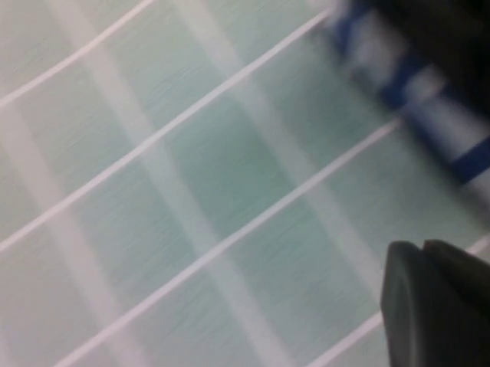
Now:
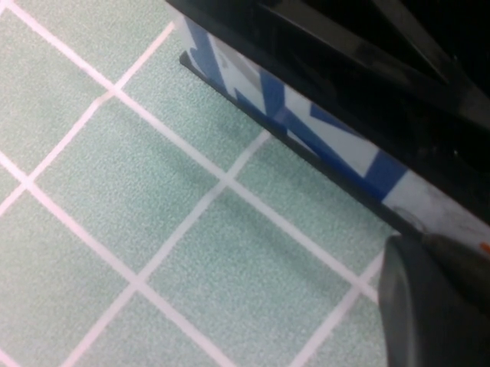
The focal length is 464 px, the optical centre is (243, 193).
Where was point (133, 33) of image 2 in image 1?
out of view
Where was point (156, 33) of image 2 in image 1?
out of view
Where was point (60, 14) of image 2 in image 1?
out of view
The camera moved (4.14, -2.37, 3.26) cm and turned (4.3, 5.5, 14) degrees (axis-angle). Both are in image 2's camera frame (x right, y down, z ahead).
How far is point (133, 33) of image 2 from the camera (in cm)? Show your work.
In image 1: out of view, so can't triangulate
Depth by eye ≈ 17.4 cm
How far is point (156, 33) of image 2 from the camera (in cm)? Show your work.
In image 1: out of view, so can't triangulate
Depth by eye ≈ 17.3 cm
